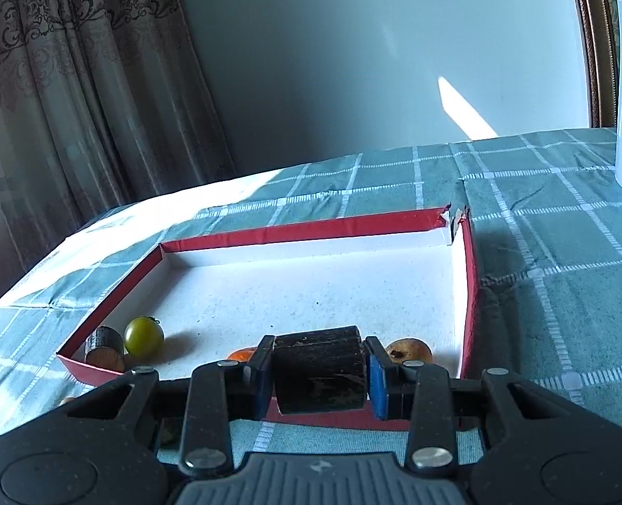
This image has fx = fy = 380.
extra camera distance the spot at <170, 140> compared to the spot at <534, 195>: 84 cm
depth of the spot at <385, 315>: 27 cm
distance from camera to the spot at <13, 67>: 71 cm
